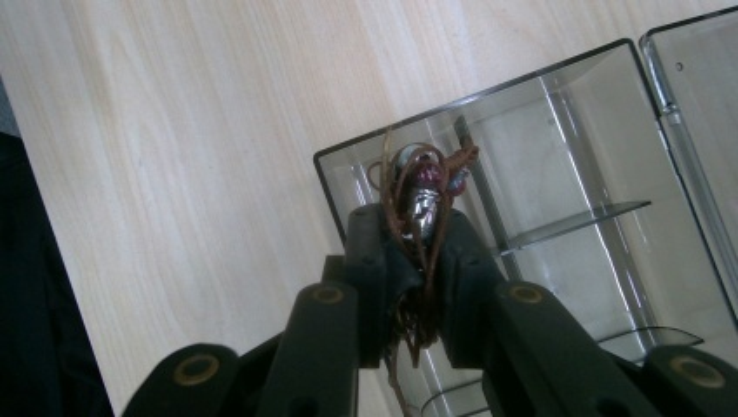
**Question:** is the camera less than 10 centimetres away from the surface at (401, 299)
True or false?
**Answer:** true

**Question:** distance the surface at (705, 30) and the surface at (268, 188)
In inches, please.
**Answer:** ~8.8 inches

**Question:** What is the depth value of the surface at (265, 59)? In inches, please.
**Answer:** ~7.6 inches

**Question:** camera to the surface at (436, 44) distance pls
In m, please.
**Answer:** ~0.186 metres

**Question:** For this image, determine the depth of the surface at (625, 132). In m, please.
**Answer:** ~0.180 metres

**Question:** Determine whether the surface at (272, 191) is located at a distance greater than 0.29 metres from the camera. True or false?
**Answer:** false

